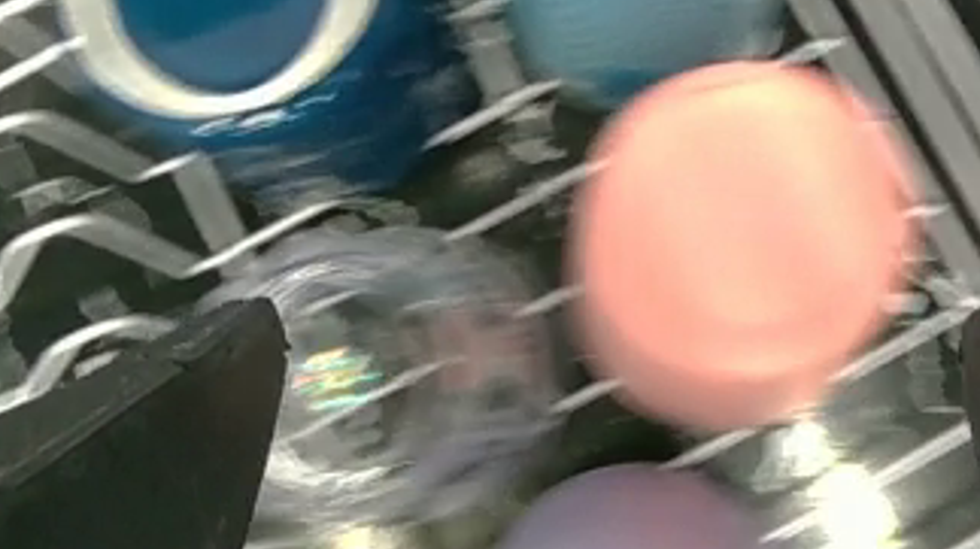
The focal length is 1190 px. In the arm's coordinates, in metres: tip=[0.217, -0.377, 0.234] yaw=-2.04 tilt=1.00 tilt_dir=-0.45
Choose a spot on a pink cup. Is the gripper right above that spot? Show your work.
Pink cup: at (744, 232)
Spot straight below the gripper: (632, 336)
Offset right in the image ≈ 0.020 m
Offset up in the image ≈ 0.019 m
Image right, in the arm's axes = (cos(yaw), sin(yaw)) = (cos(-2.04), sin(-2.04)) = (-0.452, -0.892)
Image up, in the arm's axes = (-sin(yaw), cos(yaw)) = (0.892, -0.452)
Move = offset right × image right + offset up × image up = 0.020 × (-0.452, -0.892) + 0.019 × (0.892, -0.452) = (0.008, -0.026) m
Target = tip + move = (0.217, -0.377) + (0.008, -0.026) = (0.225, -0.403) m
Length of the move = √(0.008² + (-0.026)²) = 0.027 m
Lined up (within 0.02 m)? 0.027 ≥ 0.02, so no
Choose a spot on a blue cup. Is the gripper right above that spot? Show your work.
Blue cup: at (253, 4)
Spot straight below the gripper: (632, 336)
Offset right in the image ≈ -0.091 m
Offset up in the image ≈ 0.076 m
Image right, in the arm's axes = (cos(yaw), sin(yaw)) = (cos(-2.04), sin(-2.04)) = (-0.452, -0.892)
Image up, in the arm's axes = (-sin(yaw), cos(yaw)) = (0.892, -0.452)
Move = offset right × image right + offset up × image up = -0.091 × (-0.452, -0.892) + 0.076 × (0.892, -0.452) = (0.109, 0.047) m
Target = tip + move = (0.217, -0.377) + (0.109, 0.047) = (0.326, -0.330) m
Length of the move = √(0.109² + 0.047²) = 0.119 m
Lined up (within 0.02 m)? 0.119 ≥ 0.02, so no
